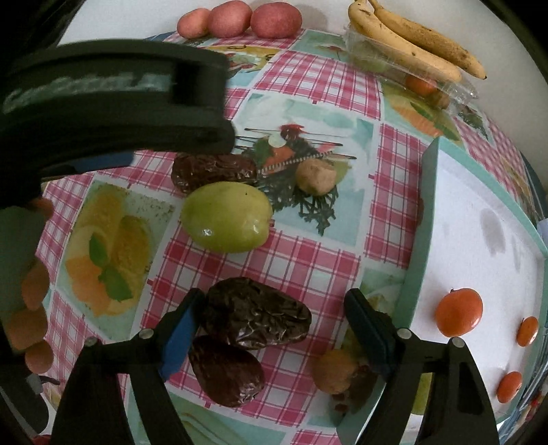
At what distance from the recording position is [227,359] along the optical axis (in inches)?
3.47

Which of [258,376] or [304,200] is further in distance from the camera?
[304,200]

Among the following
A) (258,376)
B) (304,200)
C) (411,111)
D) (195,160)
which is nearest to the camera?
(258,376)

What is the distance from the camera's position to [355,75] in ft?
0.583

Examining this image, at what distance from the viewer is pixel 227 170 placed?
11.9 cm

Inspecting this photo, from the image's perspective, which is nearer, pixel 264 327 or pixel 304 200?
pixel 264 327

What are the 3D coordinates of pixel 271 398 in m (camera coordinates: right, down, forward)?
(-0.001, 0.100, 0.101)

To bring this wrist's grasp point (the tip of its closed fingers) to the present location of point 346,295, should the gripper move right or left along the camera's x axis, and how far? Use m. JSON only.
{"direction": "right", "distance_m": 0.040}

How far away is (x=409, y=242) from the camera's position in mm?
126

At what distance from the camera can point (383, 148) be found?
146mm

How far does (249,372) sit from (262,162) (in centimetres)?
13.3

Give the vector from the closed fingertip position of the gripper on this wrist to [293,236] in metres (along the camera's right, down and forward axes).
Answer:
(0.012, -0.036, 0.000)

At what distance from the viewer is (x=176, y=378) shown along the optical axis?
103 millimetres

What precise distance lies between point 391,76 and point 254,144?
209 mm

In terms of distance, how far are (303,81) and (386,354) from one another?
0.225 meters

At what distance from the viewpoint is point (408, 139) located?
0.480ft

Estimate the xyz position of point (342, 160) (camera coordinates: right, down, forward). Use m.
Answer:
(0.052, -0.056, 0.144)

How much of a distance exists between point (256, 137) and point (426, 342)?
168 mm

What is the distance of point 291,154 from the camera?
0.479ft

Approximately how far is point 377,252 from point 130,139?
0.138 meters

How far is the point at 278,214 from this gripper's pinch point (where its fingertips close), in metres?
0.050

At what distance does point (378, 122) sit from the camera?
151 mm

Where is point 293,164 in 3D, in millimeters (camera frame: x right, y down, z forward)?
(14, -50, 144)

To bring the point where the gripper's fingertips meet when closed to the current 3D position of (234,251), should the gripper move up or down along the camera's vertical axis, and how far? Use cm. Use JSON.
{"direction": "up", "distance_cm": 2.8}

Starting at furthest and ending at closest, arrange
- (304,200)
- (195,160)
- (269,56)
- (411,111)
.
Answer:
(269,56), (411,111), (304,200), (195,160)

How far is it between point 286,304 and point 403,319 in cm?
6.5

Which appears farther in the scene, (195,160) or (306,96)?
(306,96)
